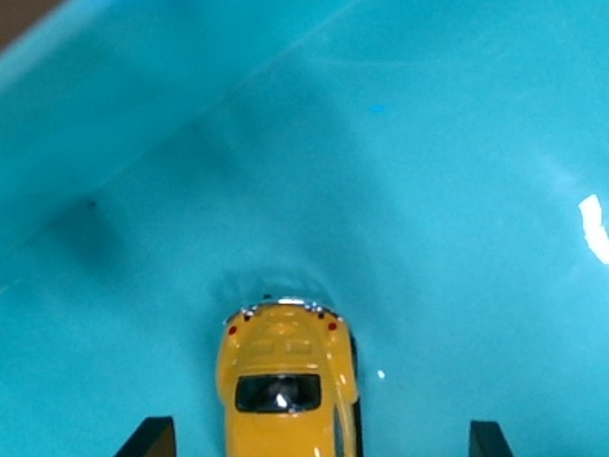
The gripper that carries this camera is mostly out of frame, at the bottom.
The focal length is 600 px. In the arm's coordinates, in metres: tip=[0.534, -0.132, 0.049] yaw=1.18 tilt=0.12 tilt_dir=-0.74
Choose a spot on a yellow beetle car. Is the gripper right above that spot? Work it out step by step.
Yellow beetle car: pixel (289, 436)
Spot straight below the gripper: (333, 403)
Error right in the picture ≈ -0.014 m
Error up in the picture ≈ -0.010 m
Picture right, in the arm's axes = (cos(yaw), sin(yaw)) = (cos(1.18), sin(1.18)) = (0.381, 0.925)
Picture up, in the arm's axes = (-sin(yaw), cos(yaw)) = (-0.925, 0.381)
Move = error right × picture right + error up × picture up = -0.014 × (0.381, 0.925) + (-0.010) × (-0.925, 0.381) = (0.004, -0.017) m
Goal = tip + move = (0.534, -0.132) + (0.004, -0.017) = (0.538, -0.149) m
Length of the move = √(0.004² + (-0.017)²) = 0.017 m
Lined up (within 0.02 m)? 0.017 < 0.02, so yes
